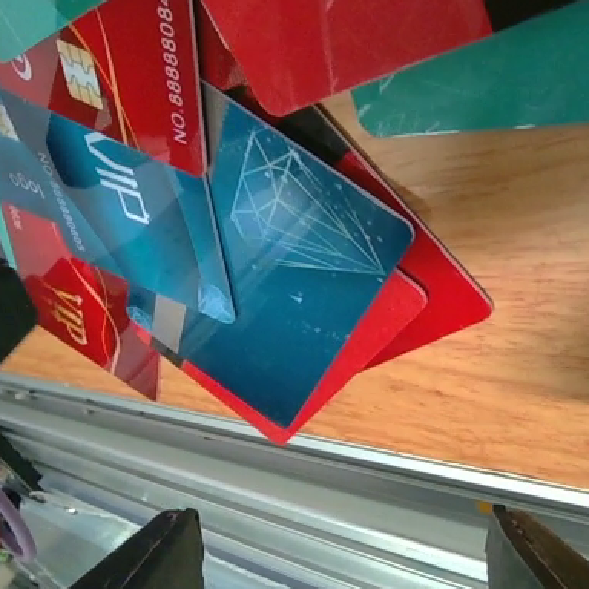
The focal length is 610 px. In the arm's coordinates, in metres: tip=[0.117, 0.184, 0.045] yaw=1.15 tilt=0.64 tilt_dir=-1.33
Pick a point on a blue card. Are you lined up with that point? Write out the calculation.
Blue card: at (132, 215)
Where the gripper would land, going straight down: (445, 375)
Gap right in the picture ≈ -0.073 m
Gap up in the picture ≈ 0.013 m
Picture right, in the arm's axes = (cos(yaw), sin(yaw)) = (cos(1.15), sin(1.15)) = (0.408, 0.913)
Picture up, in the arm's axes = (-sin(yaw), cos(yaw)) = (-0.913, 0.408)
Move = gap right × picture right + gap up × picture up = -0.073 × (0.408, 0.913) + 0.013 × (-0.913, 0.408) = (-0.042, -0.061) m
Goal = tip + move = (0.117, 0.184) + (-0.042, -0.061) = (0.075, 0.123) m
Length of the move = √((-0.042)² + (-0.061)²) = 0.074 m
Lined up (within 0.02 m)? 0.074 ≥ 0.02, so no
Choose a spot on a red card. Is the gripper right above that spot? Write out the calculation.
Red card: at (118, 71)
Where the gripper would land, going straight down: (445, 375)
Gap right in the picture ≈ -0.064 m
Gap up in the picture ≈ 0.048 m
Picture right, in the arm's axes = (cos(yaw), sin(yaw)) = (cos(1.15), sin(1.15)) = (0.408, 0.913)
Picture up, in the arm's axes = (-sin(yaw), cos(yaw)) = (-0.913, 0.408)
Move = gap right × picture right + gap up × picture up = -0.064 × (0.408, 0.913) + 0.048 × (-0.913, 0.408) = (-0.070, -0.039) m
Goal = tip + move = (0.117, 0.184) + (-0.070, -0.039) = (0.047, 0.145) m
Length of the move = √((-0.070)² + (-0.039)²) = 0.080 m
Lined up (within 0.02 m)? 0.080 ≥ 0.02, so no
